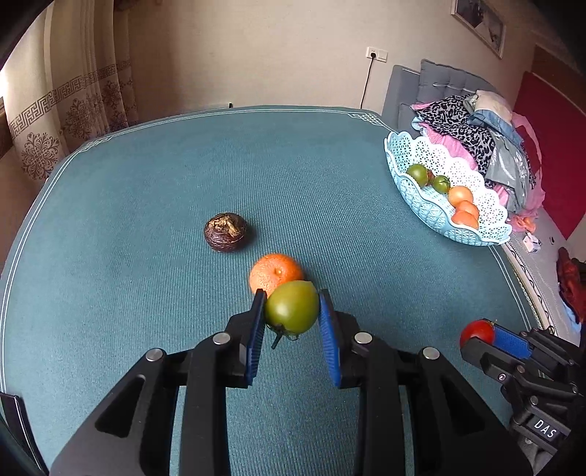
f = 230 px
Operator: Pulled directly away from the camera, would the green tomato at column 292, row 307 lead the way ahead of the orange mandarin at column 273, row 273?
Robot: No.
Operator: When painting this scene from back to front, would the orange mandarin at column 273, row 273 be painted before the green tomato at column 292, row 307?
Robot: Yes.
